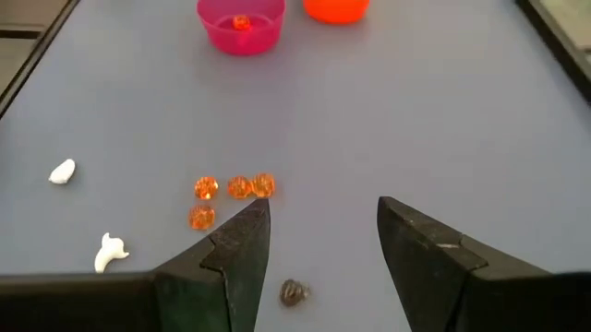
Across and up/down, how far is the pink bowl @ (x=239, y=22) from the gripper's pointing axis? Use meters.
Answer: 0.088 m left, then 0.098 m up.
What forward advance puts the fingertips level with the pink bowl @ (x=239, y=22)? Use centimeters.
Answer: About 37.5 cm.
